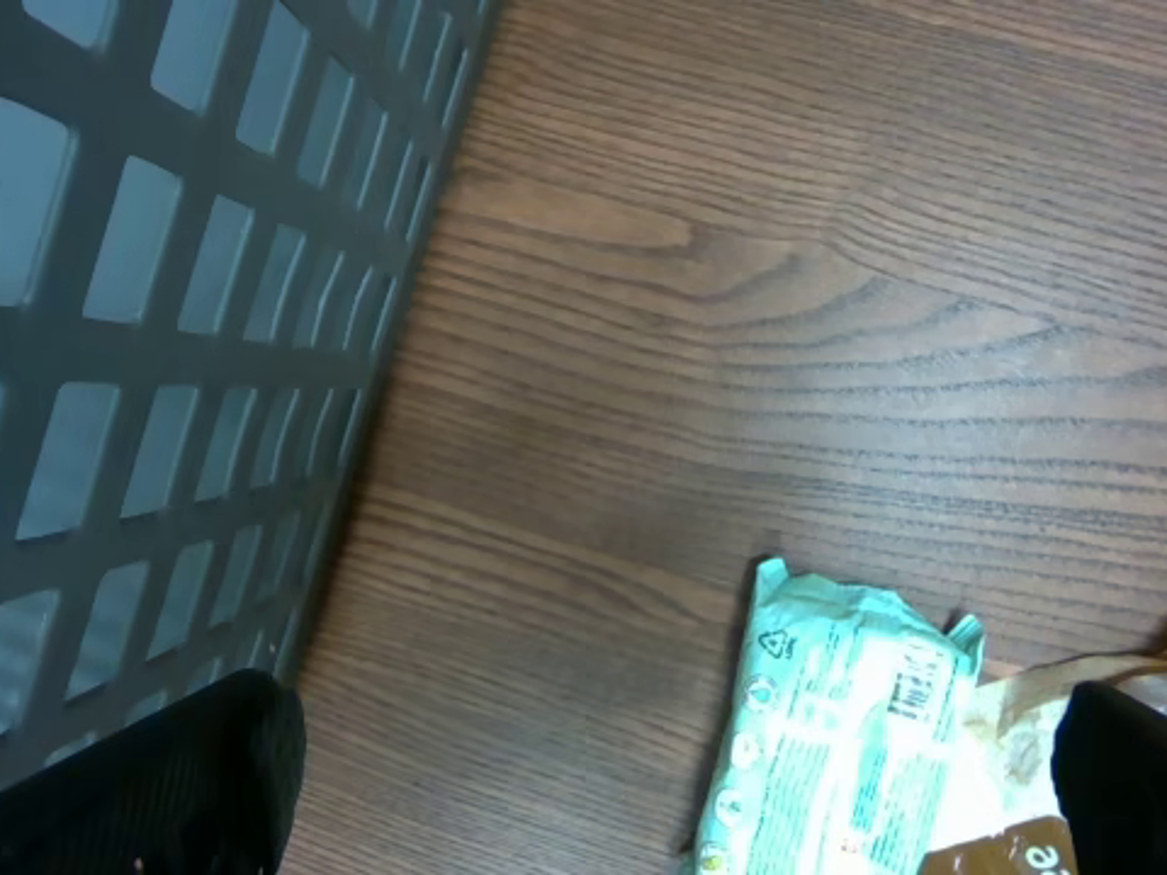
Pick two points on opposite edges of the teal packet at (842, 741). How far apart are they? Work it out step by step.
Physical size: about 7.2 cm
Edge pixels: (732, 715), (947, 766)
Size in the image = sqrt((947 - 732)^2 + (766 - 715)^2) = 221 px
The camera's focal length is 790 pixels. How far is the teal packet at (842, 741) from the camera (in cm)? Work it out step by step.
Depth = focal length * physical size / size in the image = 790 * 7.2 / 221 = 25.7 cm
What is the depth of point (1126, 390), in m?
0.272
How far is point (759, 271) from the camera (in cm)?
28.0
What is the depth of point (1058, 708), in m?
0.261
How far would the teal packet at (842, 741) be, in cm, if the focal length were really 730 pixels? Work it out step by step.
Depth = focal length * physical size / size in the image = 730 * 7.2 / 221 = 23.8 cm
